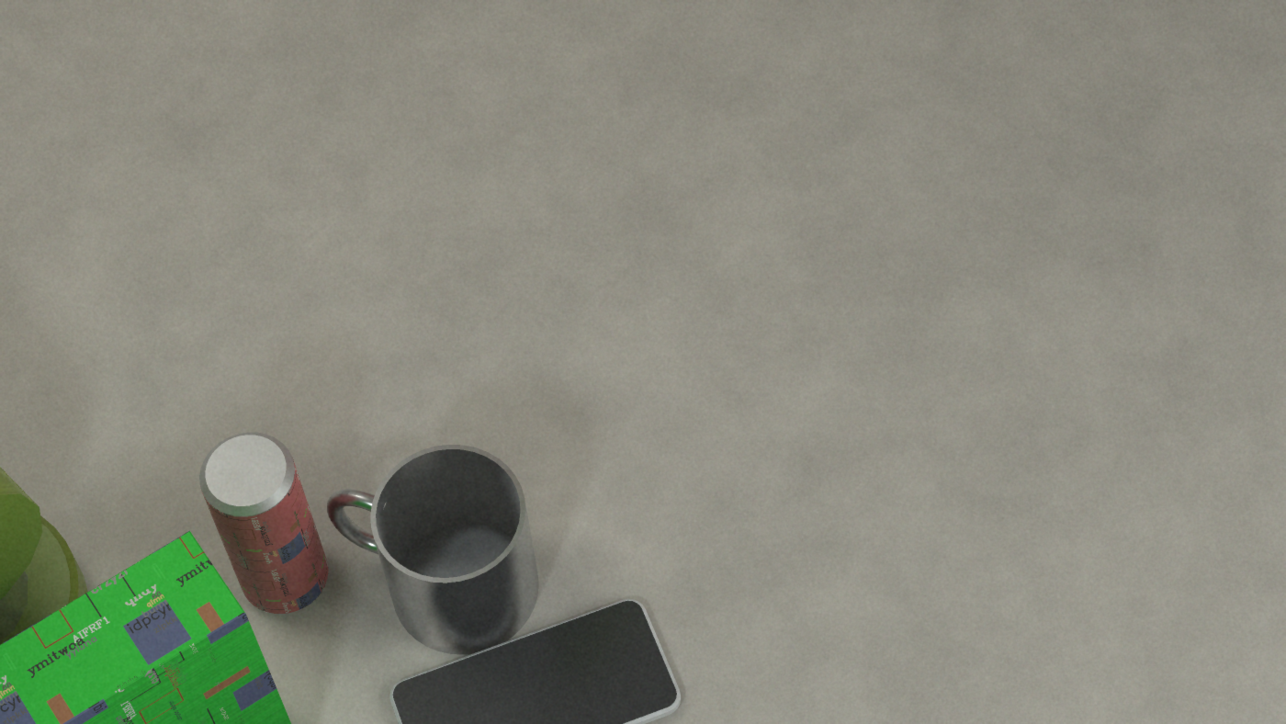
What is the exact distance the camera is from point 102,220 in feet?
5.372

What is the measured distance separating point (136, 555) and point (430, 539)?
0.179m

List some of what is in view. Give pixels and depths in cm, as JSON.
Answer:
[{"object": "mug", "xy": [449, 537], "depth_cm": 150.2}, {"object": "phone", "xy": [552, 677], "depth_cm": 144.7}]

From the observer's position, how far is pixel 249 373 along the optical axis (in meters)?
1.572

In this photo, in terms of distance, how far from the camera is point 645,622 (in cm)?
146.3

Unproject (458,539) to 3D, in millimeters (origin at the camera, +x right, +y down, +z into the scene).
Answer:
(-111, 107, 1501)

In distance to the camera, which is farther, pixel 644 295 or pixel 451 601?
pixel 644 295

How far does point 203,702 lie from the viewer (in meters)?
1.298

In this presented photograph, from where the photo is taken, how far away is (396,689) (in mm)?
1448

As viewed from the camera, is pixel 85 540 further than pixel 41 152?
No

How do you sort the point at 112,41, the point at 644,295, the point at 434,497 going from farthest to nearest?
the point at 112,41 > the point at 644,295 > the point at 434,497

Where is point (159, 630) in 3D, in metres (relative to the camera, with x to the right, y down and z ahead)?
(-0.242, 0.135, 1.252)

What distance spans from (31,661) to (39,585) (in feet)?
0.727

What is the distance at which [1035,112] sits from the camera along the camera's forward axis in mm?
1651

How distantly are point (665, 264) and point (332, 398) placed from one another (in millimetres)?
229

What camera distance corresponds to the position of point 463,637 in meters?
1.446

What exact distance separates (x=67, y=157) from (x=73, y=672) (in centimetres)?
52.2

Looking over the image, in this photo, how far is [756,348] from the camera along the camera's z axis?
61.66 inches
